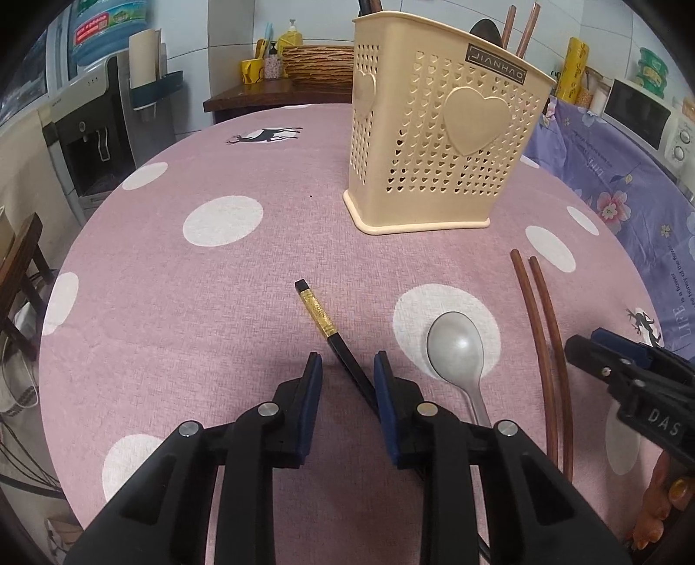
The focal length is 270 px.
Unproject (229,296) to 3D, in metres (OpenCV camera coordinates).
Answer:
(-0.072, 0.003, 0.151)

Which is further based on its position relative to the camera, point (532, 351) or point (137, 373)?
point (532, 351)

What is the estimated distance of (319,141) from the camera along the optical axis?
30.9 cm

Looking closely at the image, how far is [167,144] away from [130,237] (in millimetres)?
769

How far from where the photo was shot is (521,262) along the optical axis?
0.19m

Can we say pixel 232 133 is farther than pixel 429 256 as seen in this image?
Yes

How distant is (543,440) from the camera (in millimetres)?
106

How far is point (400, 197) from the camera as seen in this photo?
17.7cm

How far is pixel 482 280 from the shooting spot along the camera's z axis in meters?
0.18

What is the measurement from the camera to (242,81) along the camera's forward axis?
0.72 meters

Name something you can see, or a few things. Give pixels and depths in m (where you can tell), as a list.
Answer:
- water dispenser (100, 144)
- gold band (329, 330)
- cream perforated utensil holder (434, 144): 0.143 m
- metal spoon (456, 347): 0.127 m
- wicker basket (316, 65): 0.533 m

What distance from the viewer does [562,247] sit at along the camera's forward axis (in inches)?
8.86

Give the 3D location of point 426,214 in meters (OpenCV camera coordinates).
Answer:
(0.061, -0.060, 0.196)

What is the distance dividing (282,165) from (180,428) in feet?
0.87

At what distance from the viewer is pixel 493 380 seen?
130mm

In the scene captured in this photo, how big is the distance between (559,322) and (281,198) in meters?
0.25

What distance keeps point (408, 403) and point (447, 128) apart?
153 mm

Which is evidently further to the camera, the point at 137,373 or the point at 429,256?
the point at 429,256
